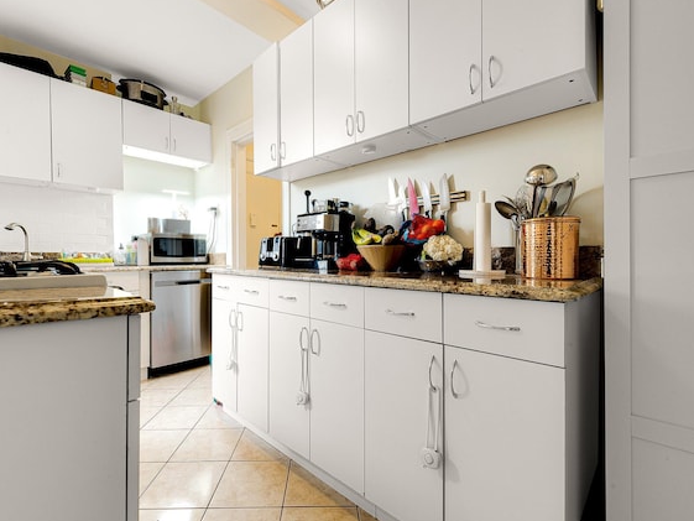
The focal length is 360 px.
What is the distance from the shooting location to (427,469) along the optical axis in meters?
1.23

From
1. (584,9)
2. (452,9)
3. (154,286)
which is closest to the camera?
(584,9)

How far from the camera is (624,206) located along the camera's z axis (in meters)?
1.08

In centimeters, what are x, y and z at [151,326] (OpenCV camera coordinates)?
(-168, 56, 307)

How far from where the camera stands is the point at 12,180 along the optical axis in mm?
2798

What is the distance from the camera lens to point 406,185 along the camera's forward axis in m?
2.09

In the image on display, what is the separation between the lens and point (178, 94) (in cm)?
387

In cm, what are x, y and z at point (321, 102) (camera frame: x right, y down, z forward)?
(-15, -91, 209)

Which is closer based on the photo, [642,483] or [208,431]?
[642,483]

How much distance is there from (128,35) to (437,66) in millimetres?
2654

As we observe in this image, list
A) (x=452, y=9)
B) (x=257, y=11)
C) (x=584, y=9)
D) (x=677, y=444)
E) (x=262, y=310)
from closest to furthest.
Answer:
(x=677, y=444) → (x=584, y=9) → (x=452, y=9) → (x=262, y=310) → (x=257, y=11)

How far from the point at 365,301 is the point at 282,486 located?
0.97 metres

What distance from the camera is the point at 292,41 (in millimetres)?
2246

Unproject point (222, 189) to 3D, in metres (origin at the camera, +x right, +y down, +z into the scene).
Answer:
(-1.30, -0.74, 3.74)

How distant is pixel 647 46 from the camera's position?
1.04 meters

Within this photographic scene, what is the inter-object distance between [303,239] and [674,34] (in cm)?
181

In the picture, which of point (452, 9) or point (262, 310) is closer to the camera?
point (452, 9)

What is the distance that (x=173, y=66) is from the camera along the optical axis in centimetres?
331

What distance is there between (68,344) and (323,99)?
1811 millimetres

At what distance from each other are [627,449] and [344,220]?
1630 millimetres

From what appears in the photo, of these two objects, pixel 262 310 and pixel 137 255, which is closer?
pixel 262 310

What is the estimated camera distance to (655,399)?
103 centimetres

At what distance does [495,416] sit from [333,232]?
136cm
